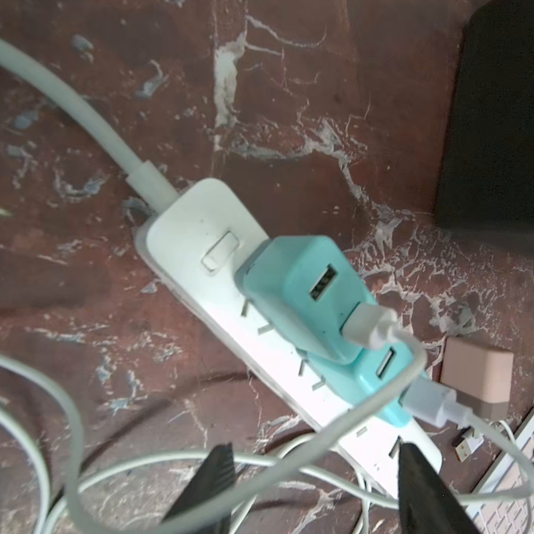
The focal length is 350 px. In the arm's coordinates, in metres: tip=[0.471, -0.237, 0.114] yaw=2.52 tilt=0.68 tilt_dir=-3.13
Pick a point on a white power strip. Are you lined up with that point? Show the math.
White power strip: pixel (194, 233)
Where the gripper would land if lowered vertically: (213, 358)
Gap right in the image ≈ -0.014 m
Gap up in the image ≈ 0.058 m
Image right, in the arm's axes = (cos(yaw), sin(yaw)) = (cos(2.52), sin(2.52)) = (-0.813, 0.582)
Image up, in the arm's axes = (-sin(yaw), cos(yaw)) = (-0.582, -0.813)
Move = gap right · image right + gap up · image up = -0.014 · (-0.813, 0.582) + 0.058 · (-0.582, -0.813) = (-0.022, -0.055) m
New position = tip + move = (0.471, -0.237) + (-0.022, -0.055) = (0.449, -0.292) m
Length of the move = √((-0.022)² + (-0.055)²) = 0.059 m
Lined up (within 0.02 m)? 0.059 ≥ 0.02, so no
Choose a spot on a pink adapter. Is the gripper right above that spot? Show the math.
Pink adapter: pixel (475, 376)
Where the gripper would land if lowered vertically: (213, 358)
Gap right in the image ≈ 0.164 m
Gap up in the image ≈ -0.034 m
Image right, in the arm's axes = (cos(yaw), sin(yaw)) = (cos(2.52), sin(2.52)) = (-0.813, 0.582)
Image up, in the arm's axes = (-sin(yaw), cos(yaw)) = (-0.582, -0.813)
Move = gap right · image right + gap up · image up = 0.164 · (-0.813, 0.582) + (-0.034) · (-0.582, -0.813) = (-0.114, 0.123) m
New position = tip + move = (0.471, -0.237) + (-0.114, 0.123) = (0.357, -0.114) m
Length of the move = √((-0.114)² + 0.123²) = 0.168 m
Lined up (within 0.02 m)? 0.168 ≥ 0.02, so no
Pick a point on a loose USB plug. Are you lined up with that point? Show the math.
Loose USB plug: pixel (467, 444)
Where the gripper would land if lowered vertically: (213, 358)
Gap right in the image ≈ 0.195 m
Gap up in the image ≈ -0.100 m
Image right, in the arm's axes = (cos(yaw), sin(yaw)) = (cos(2.52), sin(2.52)) = (-0.813, 0.582)
Image up, in the arm's axes = (-sin(yaw), cos(yaw)) = (-0.582, -0.813)
Move = gap right · image right + gap up · image up = 0.195 · (-0.813, 0.582) + (-0.100) · (-0.582, -0.813) = (-0.100, 0.195) m
New position = tip + move = (0.471, -0.237) + (-0.100, 0.195) = (0.371, -0.042) m
Length of the move = √((-0.100)² + 0.195²) = 0.219 m
Lined up (within 0.02 m)? 0.219 ≥ 0.02, so no
